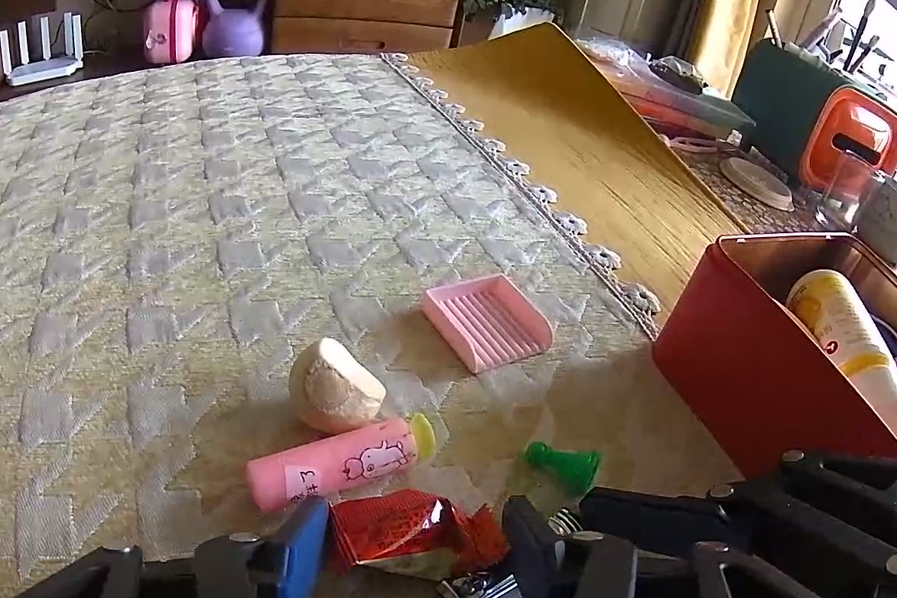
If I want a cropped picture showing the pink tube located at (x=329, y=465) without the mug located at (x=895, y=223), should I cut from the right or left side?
Right.
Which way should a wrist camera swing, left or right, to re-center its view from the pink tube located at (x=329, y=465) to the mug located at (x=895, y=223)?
Right.
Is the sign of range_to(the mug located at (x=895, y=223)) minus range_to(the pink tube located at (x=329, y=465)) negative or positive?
Positive.
